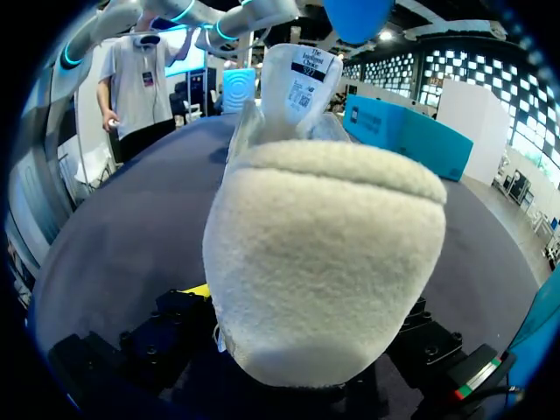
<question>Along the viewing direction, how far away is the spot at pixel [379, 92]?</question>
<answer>That's 4712 millimetres.</answer>
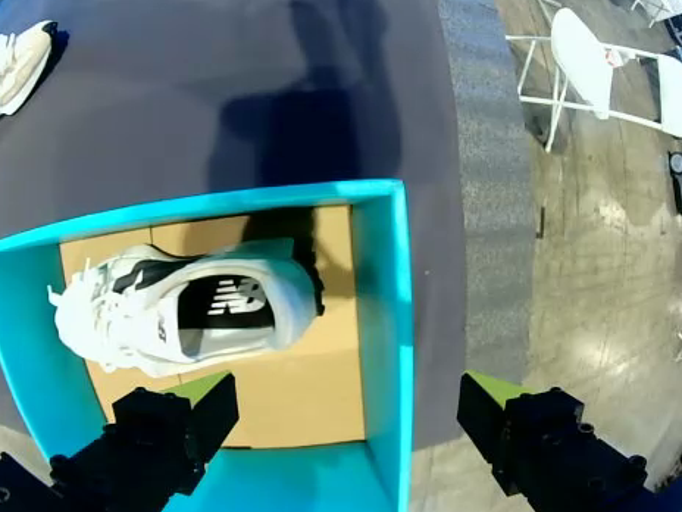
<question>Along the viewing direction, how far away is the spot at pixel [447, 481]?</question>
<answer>That's 1352 millimetres.</answer>
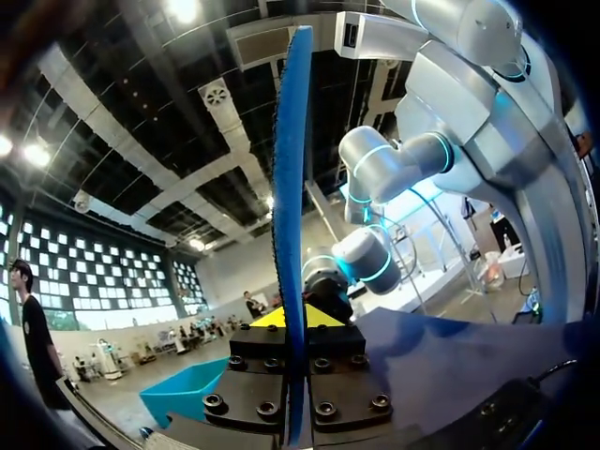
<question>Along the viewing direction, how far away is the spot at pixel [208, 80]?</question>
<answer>That's 3520 millimetres.</answer>
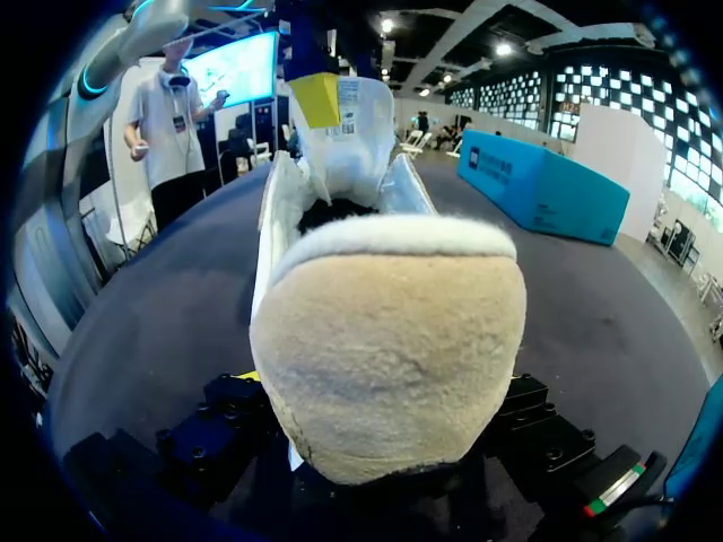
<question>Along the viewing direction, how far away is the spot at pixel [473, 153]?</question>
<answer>That's 496 millimetres.</answer>
